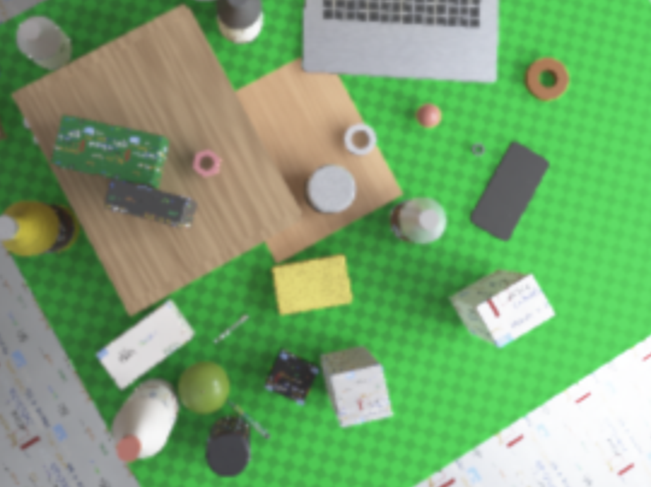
Quick one: depth of the box located at 502,307 in feet? Approx. 4.4 ft.
For this image, determine the depth of the bottle located at 145,420. [feet] Approx. 4.1 ft.
I'd like the distance from the camera to the sponge located at 312,283. [feet] Approx. 4.8 ft.
Please report the distance between the lens and the spot at 165,319. [feet] Approx. 4.6 ft.
Is the spot at 167,259 or the spot at 473,51 the nearer one? The spot at 167,259.
